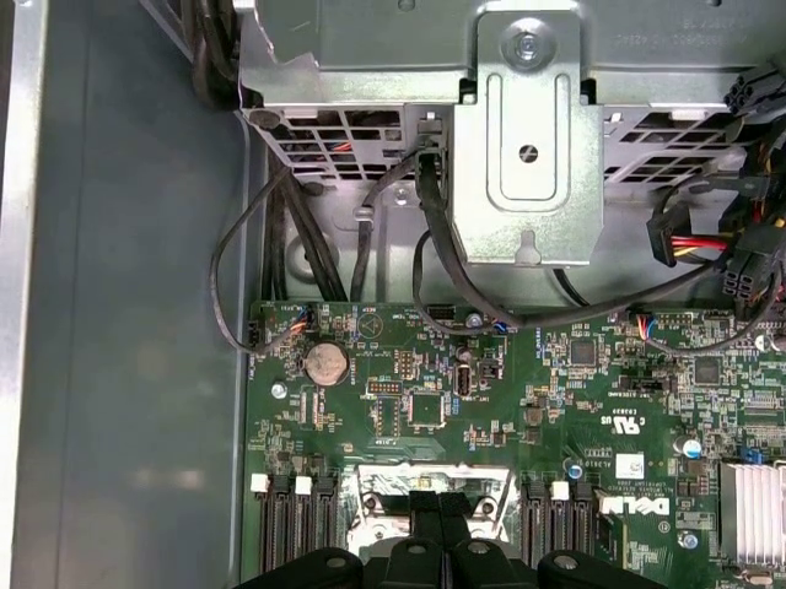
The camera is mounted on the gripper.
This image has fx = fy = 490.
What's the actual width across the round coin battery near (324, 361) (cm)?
2.2 cm.
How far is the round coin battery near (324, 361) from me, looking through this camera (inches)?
9.1 in.
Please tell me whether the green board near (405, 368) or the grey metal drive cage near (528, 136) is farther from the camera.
The green board.
